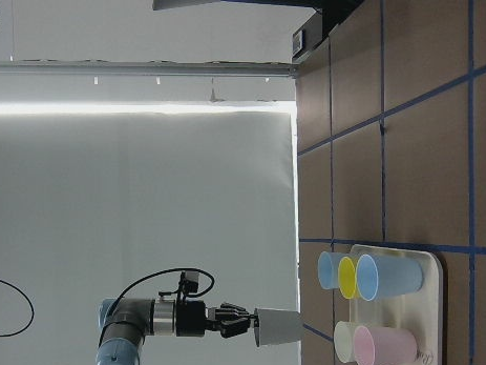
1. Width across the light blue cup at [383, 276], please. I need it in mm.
67
